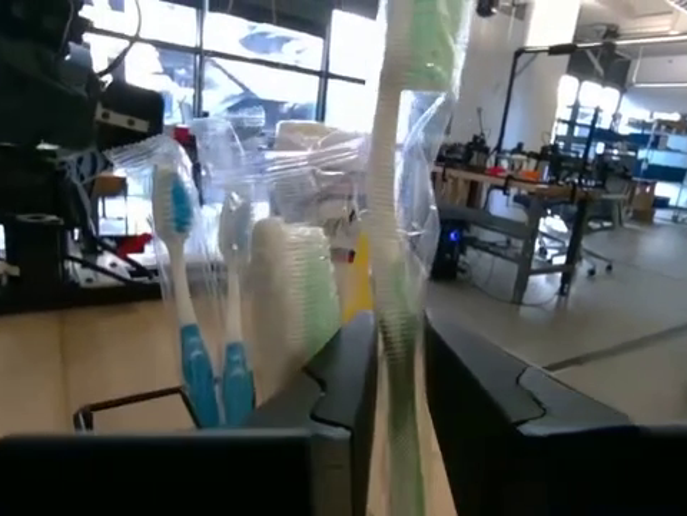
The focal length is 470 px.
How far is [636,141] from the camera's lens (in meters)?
4.73

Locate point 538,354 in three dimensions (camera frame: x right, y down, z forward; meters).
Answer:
(1.018, 0.502, 2.384)

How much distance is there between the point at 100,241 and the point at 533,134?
420.9 centimetres

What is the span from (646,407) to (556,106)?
3.05 meters

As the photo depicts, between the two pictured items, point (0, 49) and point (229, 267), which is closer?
point (229, 267)

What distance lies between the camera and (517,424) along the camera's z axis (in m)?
0.06

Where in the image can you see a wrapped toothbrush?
[400,215]

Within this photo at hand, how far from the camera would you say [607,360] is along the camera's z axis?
7.809ft

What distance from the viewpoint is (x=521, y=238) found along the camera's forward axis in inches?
125.32

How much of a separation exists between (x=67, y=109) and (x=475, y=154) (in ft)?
12.18

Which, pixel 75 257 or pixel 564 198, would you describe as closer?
pixel 75 257

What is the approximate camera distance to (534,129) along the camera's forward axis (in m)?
4.09

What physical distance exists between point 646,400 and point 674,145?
393.6 cm

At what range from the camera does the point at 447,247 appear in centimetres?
340.0

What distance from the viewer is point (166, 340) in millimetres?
439

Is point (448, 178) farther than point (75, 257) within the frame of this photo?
Yes

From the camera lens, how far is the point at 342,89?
4.67 meters

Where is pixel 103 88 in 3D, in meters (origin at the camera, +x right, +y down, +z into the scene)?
(-0.182, -0.129, 0.358)
